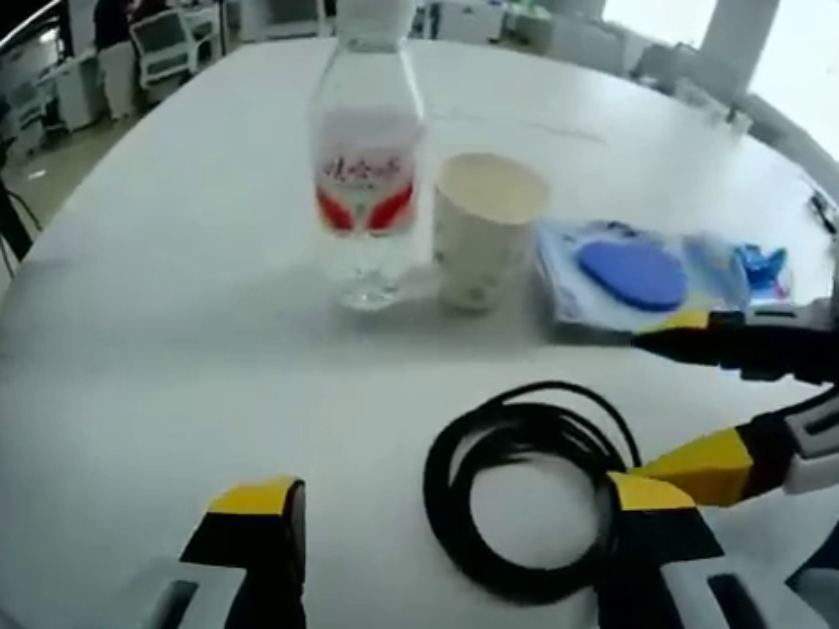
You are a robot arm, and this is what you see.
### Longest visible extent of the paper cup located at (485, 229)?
That's around 9.6 cm.

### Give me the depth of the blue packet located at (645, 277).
27.3 cm, roughly.

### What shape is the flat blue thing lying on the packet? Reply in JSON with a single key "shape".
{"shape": "oval"}

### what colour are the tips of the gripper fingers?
The fingertips are yellow and black.

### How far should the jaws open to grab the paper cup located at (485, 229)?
My estimate is 5.1 cm.

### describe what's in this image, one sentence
A blurry wrist-camera view of a white table in an office, with a clear bottle, a paper cup, a packet with a blue item on top and a coiled black cable near the robot's gripper fingers.

